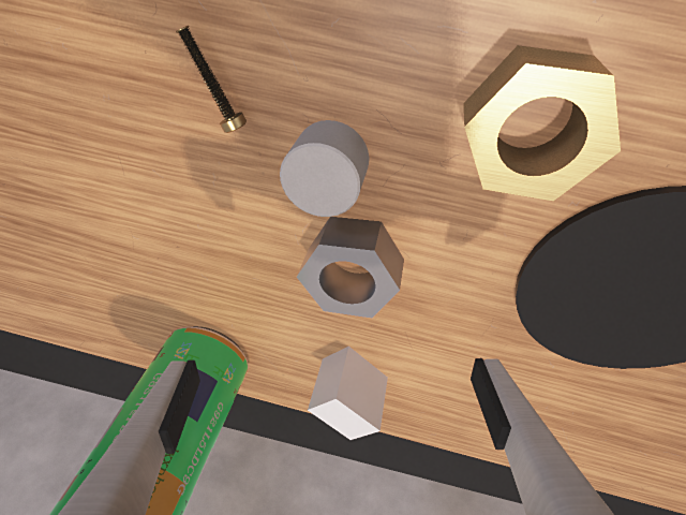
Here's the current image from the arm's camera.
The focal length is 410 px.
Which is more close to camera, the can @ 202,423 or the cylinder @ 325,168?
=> Comparing how far the can @ 202,423 and the cylinder @ 325,168 are from the camera, the nearer is the cylinder.
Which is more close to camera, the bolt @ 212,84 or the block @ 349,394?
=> Comparing how far the bolt @ 212,84 and the block @ 349,394 are from the camera, the nearer is the bolt.
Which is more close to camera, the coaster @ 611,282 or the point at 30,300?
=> Comparing how far the coaster @ 611,282 and the point at 30,300 are from the camera, the nearer is the coaster @ 611,282.
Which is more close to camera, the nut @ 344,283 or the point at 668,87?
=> Comparing how far the nut @ 344,283 and the point at 668,87 are from the camera, the nearer is the point at 668,87.
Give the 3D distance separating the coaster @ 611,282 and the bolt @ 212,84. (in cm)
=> Straight-line distance, the coaster @ 611,282 to the bolt @ 212,84: 17.1 centimetres.
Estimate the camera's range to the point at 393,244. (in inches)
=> The camera sees the point at 393,244 at a depth of 7.1 inches.
